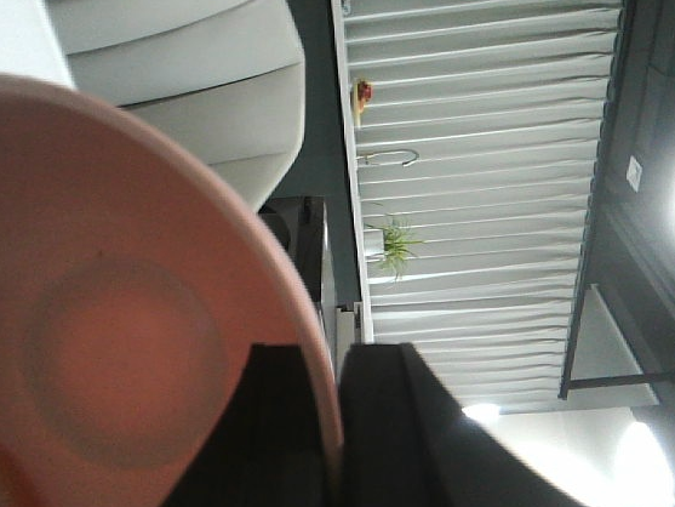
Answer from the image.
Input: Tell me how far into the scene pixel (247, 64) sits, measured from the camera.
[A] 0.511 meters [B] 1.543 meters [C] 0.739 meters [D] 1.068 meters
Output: [D] 1.068 meters
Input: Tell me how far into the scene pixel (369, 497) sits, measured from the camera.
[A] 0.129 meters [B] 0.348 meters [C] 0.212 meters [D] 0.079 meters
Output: [D] 0.079 meters
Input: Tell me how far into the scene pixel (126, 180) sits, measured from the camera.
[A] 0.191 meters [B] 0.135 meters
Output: [B] 0.135 meters
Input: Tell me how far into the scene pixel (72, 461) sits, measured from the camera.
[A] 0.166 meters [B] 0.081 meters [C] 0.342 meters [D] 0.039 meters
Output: [A] 0.166 meters
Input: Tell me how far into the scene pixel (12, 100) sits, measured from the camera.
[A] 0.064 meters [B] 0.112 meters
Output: [B] 0.112 meters
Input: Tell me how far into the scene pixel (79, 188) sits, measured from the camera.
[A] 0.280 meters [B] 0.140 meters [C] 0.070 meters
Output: [B] 0.140 meters
